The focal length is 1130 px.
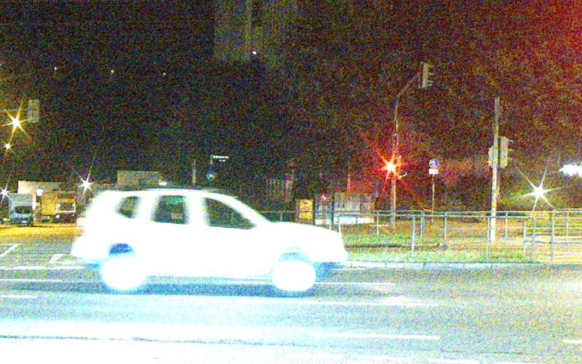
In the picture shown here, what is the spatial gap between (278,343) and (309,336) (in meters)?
0.78

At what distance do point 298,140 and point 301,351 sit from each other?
42783mm

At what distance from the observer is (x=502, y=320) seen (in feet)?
50.5

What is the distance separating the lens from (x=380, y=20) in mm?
52949

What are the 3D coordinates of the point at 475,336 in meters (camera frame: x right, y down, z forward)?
(2.18, 1.75, 13.68)

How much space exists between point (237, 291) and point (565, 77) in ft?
124

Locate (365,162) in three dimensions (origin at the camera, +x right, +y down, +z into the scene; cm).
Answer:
(337, -86, 5207)

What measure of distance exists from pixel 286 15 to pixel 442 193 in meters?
13.3

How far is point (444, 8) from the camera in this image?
5544 centimetres

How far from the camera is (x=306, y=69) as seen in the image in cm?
5321

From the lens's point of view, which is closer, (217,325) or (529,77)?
(217,325)

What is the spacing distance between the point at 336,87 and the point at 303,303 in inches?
1504

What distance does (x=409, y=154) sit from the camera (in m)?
51.9

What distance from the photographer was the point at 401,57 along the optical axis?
53.7 metres

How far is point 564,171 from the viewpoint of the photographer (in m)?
63.9

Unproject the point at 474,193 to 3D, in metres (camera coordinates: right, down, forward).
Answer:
(9.78, 0.61, 61.94)

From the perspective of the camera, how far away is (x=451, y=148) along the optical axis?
63.6 m

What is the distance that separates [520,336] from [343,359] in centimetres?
326

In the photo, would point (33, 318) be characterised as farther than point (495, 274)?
No

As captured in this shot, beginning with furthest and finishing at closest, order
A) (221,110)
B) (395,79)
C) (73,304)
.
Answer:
1. (221,110)
2. (395,79)
3. (73,304)

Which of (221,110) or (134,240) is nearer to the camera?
(134,240)

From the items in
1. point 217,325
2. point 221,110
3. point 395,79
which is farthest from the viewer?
point 221,110

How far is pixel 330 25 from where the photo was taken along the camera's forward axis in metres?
54.3
